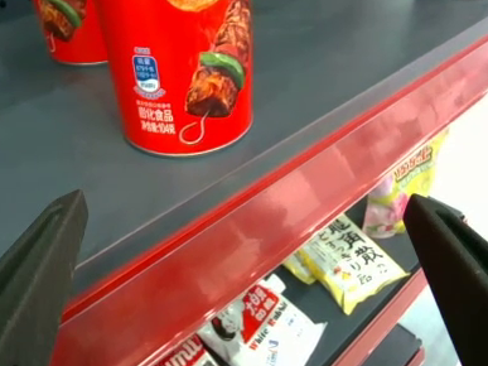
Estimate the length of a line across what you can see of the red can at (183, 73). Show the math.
Actual span ≈ 6.2 cm
Endpoints: (111, 73), (251, 73)
Apparent span = 251 - 111 = 140 px
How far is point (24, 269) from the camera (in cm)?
9.5
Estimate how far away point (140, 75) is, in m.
0.17
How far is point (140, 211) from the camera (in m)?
0.17
